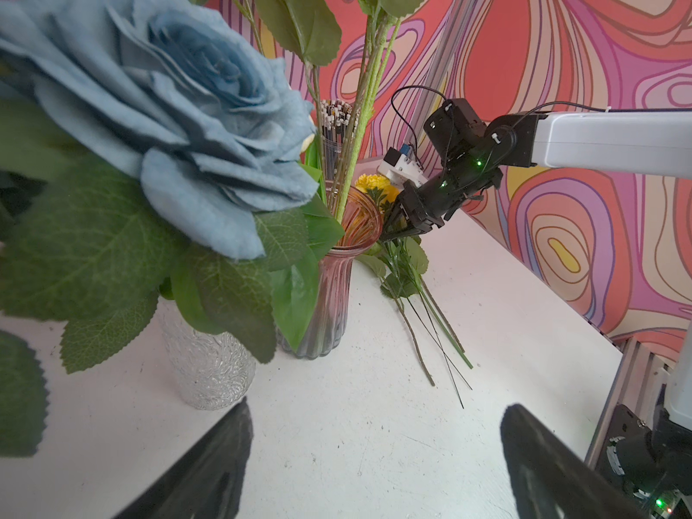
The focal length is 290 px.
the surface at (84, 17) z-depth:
0.08 m
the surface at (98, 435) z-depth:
0.32 m
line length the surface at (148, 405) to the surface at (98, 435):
0.04 m
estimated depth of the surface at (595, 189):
0.56 m
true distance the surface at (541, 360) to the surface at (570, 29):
0.59 m
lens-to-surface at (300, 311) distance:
0.17 m
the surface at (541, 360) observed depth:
0.49 m
